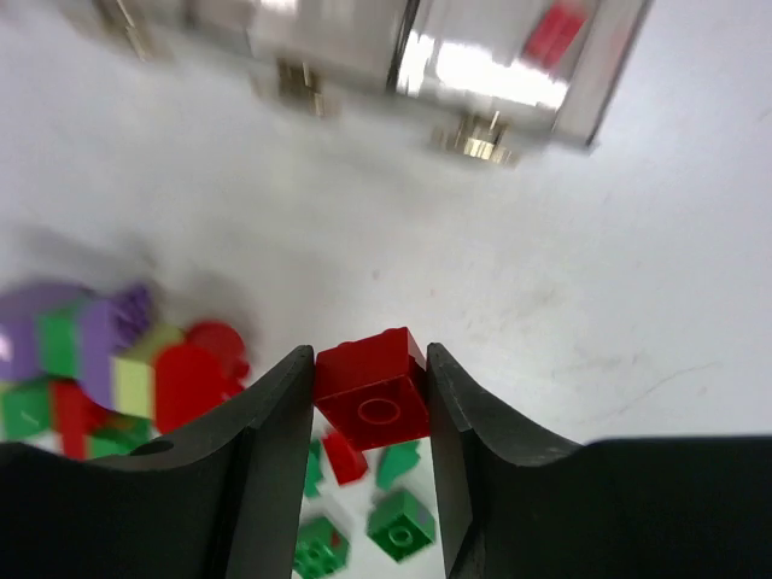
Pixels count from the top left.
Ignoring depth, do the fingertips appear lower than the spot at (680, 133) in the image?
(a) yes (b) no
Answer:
(a)
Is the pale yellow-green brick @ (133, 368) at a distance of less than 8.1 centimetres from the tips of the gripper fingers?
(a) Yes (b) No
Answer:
(b)
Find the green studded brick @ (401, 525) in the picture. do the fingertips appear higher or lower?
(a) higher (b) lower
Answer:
(a)
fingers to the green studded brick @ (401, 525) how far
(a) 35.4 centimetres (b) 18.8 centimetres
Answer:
(b)
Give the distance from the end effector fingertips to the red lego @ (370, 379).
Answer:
1.6 centimetres.
